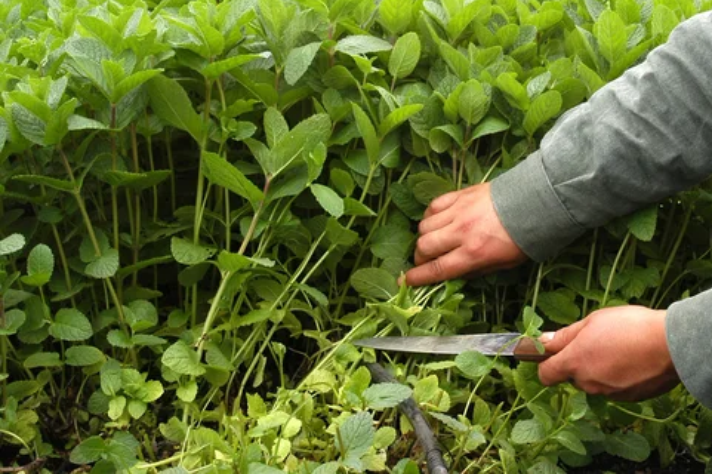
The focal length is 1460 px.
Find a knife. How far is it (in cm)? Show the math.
Position in the image: (461, 345)
Edges: (353, 342), (554, 353)
Size in pixels = √((554 - 353)² + (353 - 342)²) = 201 px
Physical size ≈ 17.3 cm
Depth = focal length · physical size / size in pixels = 1460 · 17.3 / 201 = 125.7 cm
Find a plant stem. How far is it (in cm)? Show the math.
Position in the image: (230, 273)
Edges: (197, 357), (271, 177)
Size in pixels = √((271 - 197)² + (357 - 177)²) = 195 px
Physical size ≈ 16.7 cm
Depth = focal length · physical size / size in pixels = 1460 · 16.7 / 195 = 125.0 cm
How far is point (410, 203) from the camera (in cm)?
137.1
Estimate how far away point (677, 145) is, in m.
1.28
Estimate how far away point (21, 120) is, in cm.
118.8
